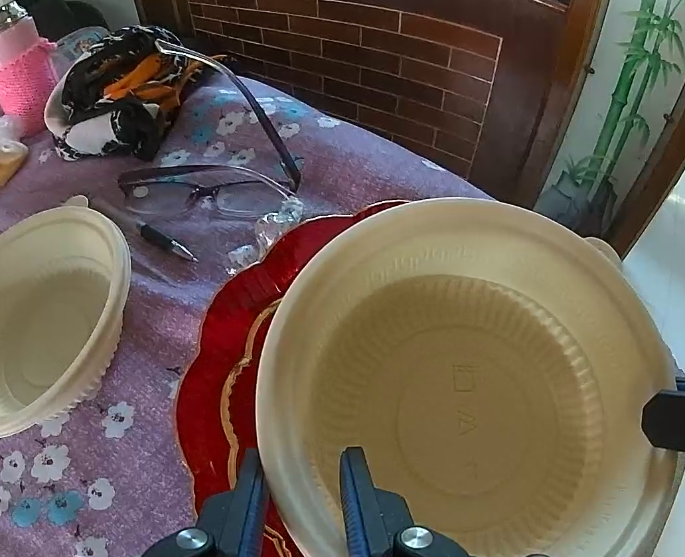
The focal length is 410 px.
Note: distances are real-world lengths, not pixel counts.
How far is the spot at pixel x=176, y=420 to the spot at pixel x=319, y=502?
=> 6.6 cm
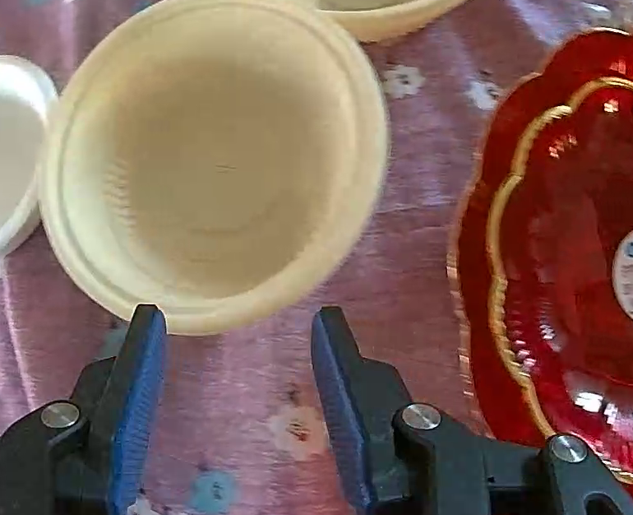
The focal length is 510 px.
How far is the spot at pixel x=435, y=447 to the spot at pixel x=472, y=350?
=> 8.8 cm
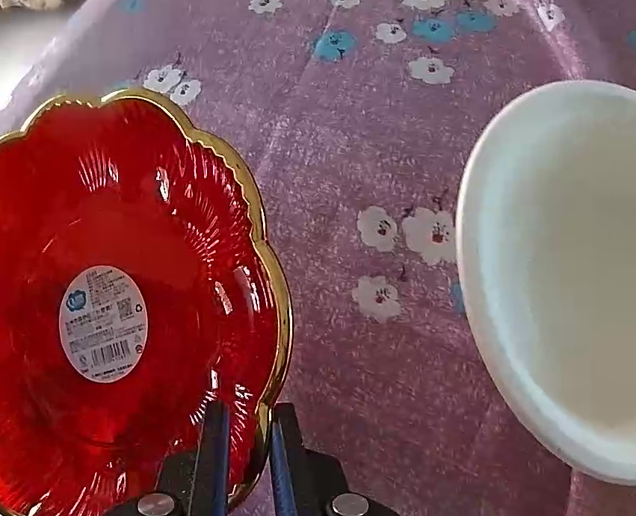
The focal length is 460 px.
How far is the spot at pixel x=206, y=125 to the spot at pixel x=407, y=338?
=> 14.7 cm
